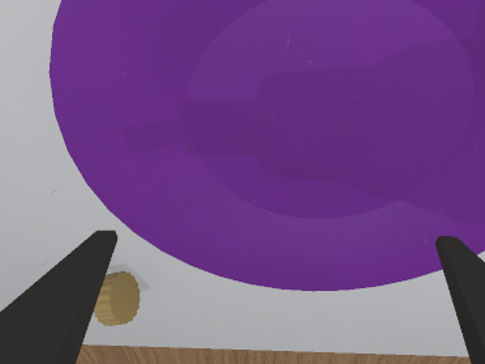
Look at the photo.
direct distance the spot at (214, 265)–the plate at (332, 82) (cm) = 11.0
direct distance the spot at (310, 120)–the spot at (42, 175) (cm) = 12.7
direct distance the spot at (141, 141)–the bolt at (117, 299) (cm) = 11.4
direct distance the spot at (53, 191)–the spot at (100, 354) (cm) = 251.6
the bolt at (117, 299) depth from viewpoint (cm) = 23.3
the spot at (141, 141) camera range (cm) = 15.9
